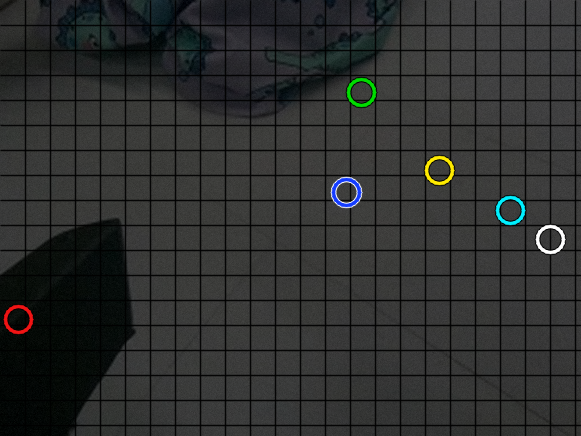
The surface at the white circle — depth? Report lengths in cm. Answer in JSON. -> {"result_cm": 18.2}
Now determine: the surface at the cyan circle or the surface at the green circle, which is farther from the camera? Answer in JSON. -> {"result": "surface at the green circle"}
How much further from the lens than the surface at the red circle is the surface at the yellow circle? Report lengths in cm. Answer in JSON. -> {"result_cm": 14.4}
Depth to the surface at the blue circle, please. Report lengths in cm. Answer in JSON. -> {"result_cm": 21.6}
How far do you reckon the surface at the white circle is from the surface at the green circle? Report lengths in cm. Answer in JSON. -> {"result_cm": 11.5}
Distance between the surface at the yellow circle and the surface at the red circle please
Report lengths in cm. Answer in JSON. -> {"result_cm": 18.0}
